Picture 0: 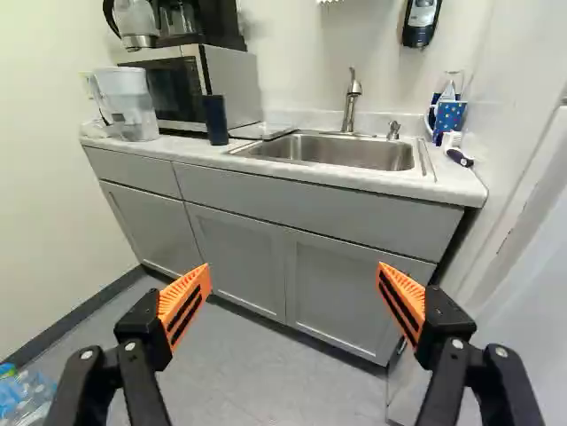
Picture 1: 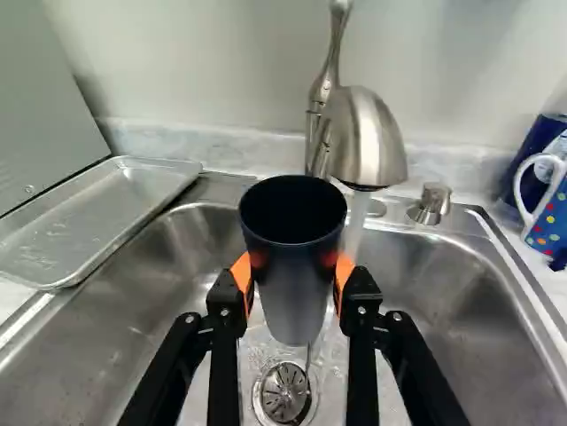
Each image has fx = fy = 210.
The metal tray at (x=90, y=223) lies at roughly thirty-five centimetres from the camera.
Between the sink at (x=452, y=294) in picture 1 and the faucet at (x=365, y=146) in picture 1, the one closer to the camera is the faucet.
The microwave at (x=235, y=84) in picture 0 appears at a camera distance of ninety-two centimetres.
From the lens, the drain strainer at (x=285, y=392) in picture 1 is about thirty-six centimetres away.
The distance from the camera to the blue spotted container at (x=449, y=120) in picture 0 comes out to seventy-five centimetres.
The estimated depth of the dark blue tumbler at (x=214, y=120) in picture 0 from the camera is seventy-seven centimetres.
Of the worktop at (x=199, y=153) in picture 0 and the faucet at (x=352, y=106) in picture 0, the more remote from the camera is the faucet.
